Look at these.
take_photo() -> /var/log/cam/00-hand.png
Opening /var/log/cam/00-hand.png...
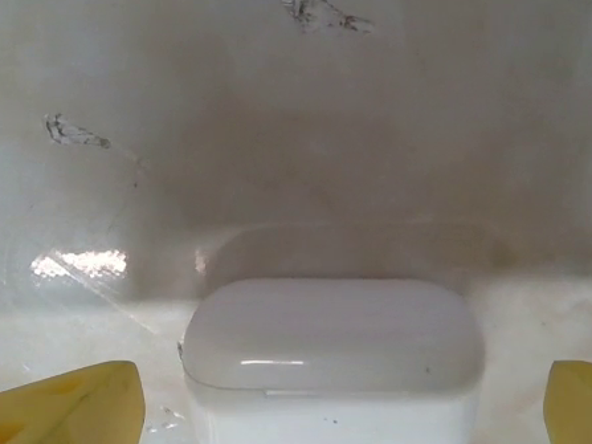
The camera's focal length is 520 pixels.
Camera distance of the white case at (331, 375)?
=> 9.8 cm
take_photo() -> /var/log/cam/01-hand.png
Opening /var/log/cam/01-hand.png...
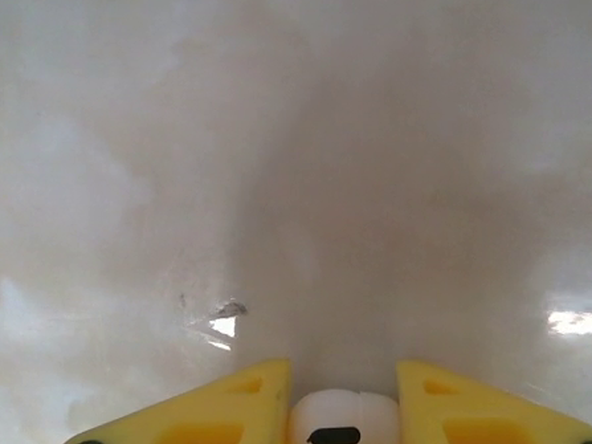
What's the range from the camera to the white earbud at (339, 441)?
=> 8.5 cm
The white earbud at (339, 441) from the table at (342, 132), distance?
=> 5.0 cm
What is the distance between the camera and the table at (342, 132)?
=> 8.5 cm
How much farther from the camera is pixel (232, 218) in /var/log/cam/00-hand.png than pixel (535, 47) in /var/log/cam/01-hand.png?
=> 3.3 cm
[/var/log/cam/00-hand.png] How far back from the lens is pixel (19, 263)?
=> 11.4 cm
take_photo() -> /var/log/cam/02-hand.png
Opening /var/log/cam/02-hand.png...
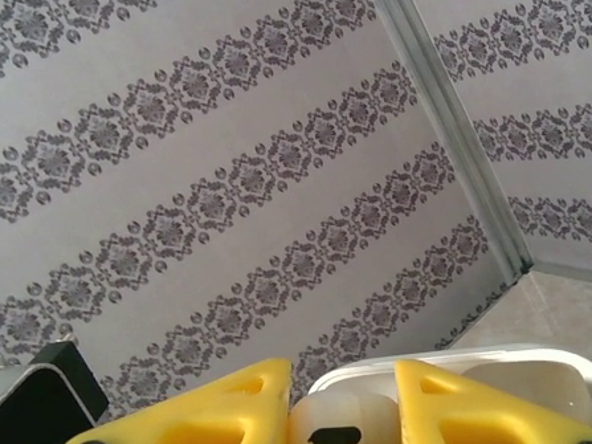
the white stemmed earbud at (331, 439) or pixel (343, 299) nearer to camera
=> the white stemmed earbud at (331, 439)
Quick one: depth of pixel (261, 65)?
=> 66.3 cm
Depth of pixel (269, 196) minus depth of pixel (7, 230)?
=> 10.4 cm
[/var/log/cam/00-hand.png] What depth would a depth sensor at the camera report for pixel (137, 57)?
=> 9.6 cm
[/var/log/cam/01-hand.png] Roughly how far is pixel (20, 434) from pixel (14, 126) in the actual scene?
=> 6.4 cm
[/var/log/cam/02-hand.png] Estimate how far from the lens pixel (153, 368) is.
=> 64.7 cm
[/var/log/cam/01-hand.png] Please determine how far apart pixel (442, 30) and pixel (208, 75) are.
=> 3.8 cm
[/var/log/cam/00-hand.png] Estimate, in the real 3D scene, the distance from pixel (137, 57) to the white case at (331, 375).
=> 6.9 cm
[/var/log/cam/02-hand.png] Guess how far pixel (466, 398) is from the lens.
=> 7.5 cm
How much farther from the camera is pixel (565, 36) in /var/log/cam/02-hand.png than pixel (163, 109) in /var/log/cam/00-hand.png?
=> 43.7 cm
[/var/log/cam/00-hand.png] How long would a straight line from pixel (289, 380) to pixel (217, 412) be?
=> 1.6 cm
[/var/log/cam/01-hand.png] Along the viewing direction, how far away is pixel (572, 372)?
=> 8.9 cm
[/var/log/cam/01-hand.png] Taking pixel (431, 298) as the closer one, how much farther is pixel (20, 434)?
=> 2.6 cm
